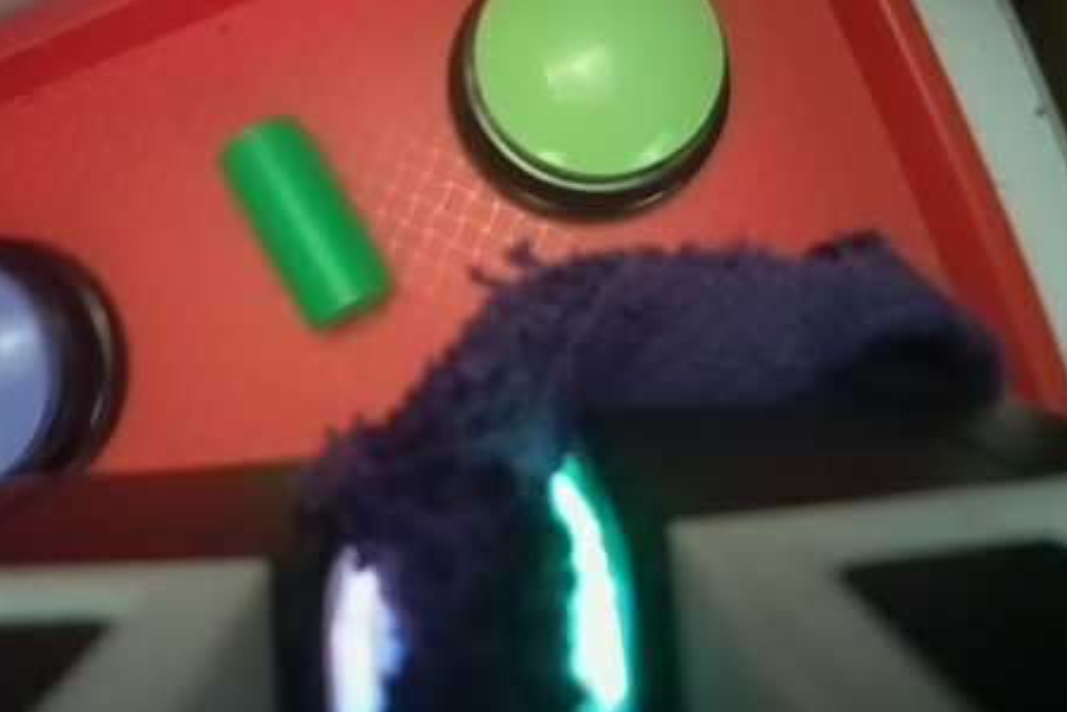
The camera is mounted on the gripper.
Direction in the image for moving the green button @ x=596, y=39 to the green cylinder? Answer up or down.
down
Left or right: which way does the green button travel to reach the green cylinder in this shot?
left
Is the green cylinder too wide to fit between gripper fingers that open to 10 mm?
yes
